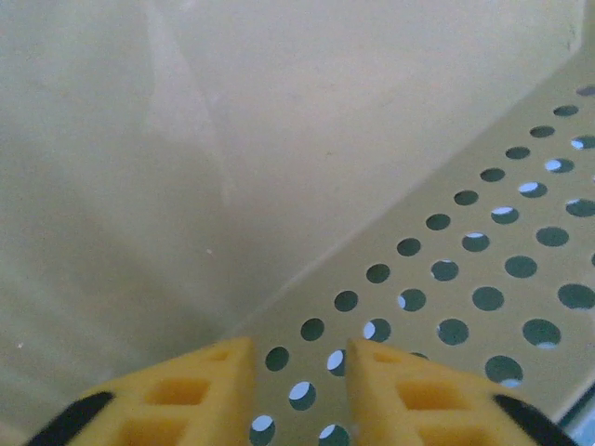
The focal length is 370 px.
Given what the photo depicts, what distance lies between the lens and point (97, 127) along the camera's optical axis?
8.3 cm

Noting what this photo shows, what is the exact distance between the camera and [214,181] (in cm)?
10.2

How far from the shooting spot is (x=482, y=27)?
5.01 inches

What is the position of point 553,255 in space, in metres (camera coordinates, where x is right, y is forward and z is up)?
(0.070, 0.097, -0.009)

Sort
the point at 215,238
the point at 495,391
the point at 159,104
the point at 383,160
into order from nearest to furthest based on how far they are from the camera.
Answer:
1. the point at 495,391
2. the point at 159,104
3. the point at 215,238
4. the point at 383,160

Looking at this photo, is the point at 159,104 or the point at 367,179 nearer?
the point at 159,104

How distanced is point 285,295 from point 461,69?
10.2 centimetres

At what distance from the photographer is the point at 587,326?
83 mm

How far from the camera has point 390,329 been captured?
0.326ft

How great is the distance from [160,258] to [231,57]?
57mm

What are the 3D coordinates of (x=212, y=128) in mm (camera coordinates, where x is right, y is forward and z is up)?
(-22, 96, 25)

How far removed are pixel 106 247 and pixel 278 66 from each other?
6.6 cm

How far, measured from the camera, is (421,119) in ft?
0.427

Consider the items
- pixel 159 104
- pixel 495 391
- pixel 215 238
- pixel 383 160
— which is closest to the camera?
pixel 495 391

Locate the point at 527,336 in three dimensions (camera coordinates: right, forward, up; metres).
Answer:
(0.055, 0.085, -0.027)

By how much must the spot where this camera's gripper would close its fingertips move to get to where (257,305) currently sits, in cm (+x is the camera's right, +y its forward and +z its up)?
(-1.4, 2.6, 0.7)

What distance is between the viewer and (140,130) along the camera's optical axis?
8.8cm

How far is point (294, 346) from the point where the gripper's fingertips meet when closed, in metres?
0.010

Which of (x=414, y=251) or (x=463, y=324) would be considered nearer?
(x=463, y=324)

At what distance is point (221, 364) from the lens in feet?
0.244

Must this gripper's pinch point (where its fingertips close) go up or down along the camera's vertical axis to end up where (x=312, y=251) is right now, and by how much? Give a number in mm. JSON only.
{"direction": "up", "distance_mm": 24}

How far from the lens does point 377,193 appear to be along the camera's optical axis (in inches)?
5.23

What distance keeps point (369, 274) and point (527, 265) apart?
0.043 metres

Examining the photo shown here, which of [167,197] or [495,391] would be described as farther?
[167,197]

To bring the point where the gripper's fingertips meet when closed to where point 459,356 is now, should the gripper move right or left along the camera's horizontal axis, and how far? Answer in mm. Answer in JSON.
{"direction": "right", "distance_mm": 38}

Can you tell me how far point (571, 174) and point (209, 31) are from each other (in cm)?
12.0
